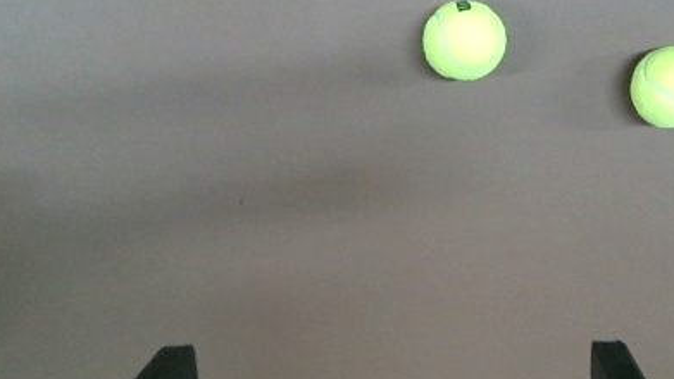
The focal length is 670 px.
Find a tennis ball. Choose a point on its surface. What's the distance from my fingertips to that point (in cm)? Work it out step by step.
Where the fingertips would meet: at (394, 354), depth ≈ 16.4 cm
Tennis ball: at (673, 78), depth ≈ 53.4 cm
Ahead = object depth − fingertip depth = 53.4 − 16.4 = 37.0 cm
Right of the fingertips ≈ 19.9 cm
Down from the fingertips ≈ -8.6 cm
Total distance = √(ahead² + right² + down²) = √(37.0² + 19.9² + (-8.6)²) = 42.9 cm
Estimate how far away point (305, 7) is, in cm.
57.7
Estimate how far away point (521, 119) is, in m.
0.599
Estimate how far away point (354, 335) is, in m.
0.639
